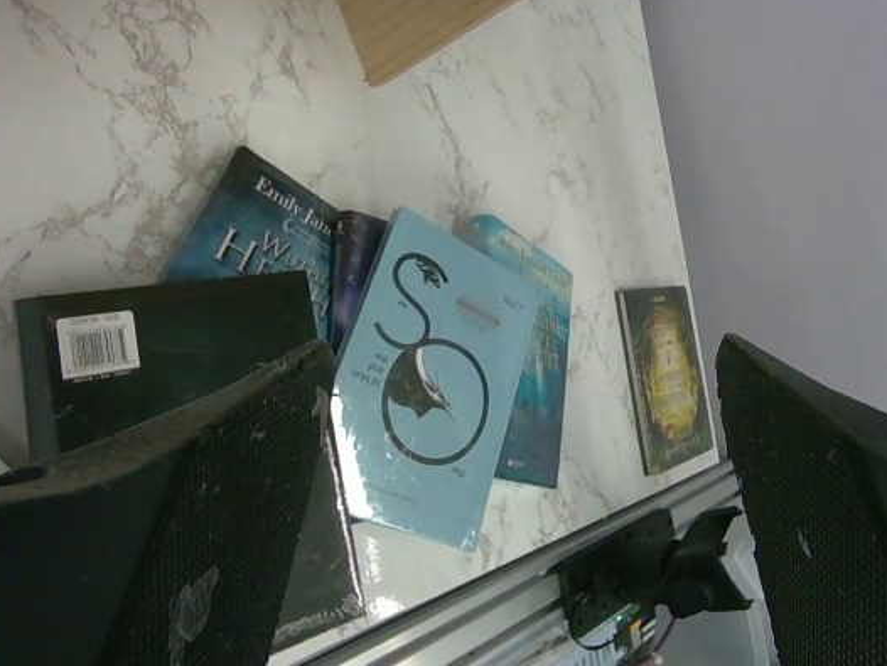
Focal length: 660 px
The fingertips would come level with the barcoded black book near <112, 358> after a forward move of 10cm.
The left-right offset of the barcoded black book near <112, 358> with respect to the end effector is 22cm left.
